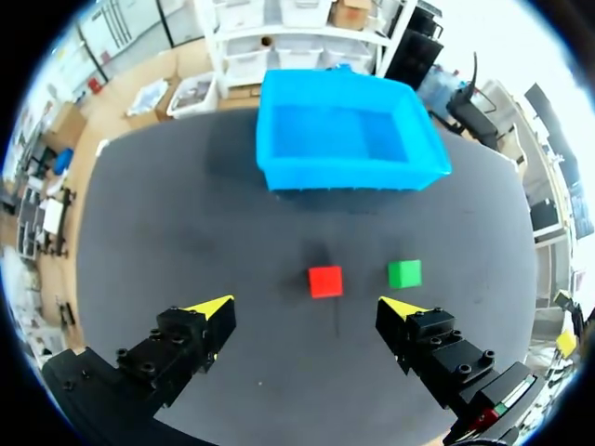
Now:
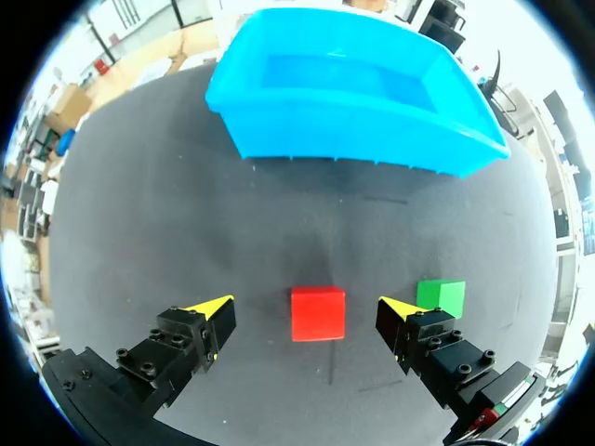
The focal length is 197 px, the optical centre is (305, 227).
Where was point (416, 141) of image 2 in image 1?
[378, 175]
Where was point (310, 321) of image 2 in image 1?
[321, 284]
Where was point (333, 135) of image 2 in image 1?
[327, 176]
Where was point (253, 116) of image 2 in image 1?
[283, 169]
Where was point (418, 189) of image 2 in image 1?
[385, 203]
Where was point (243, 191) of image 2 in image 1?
[272, 212]
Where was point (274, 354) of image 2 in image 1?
[298, 315]
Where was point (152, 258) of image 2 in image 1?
[206, 259]
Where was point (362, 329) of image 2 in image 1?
[353, 295]
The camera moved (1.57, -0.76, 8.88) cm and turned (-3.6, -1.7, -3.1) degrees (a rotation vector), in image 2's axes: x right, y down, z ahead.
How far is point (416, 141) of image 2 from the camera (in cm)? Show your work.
In image 1: (378, 175)
Lens distortion: too large to triangulate
Depth by eye ≈ 11.2 cm
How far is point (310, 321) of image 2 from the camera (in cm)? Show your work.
In image 1: (321, 284)
Lens distortion: too large to triangulate
Depth by eye ≈ 10.0 cm
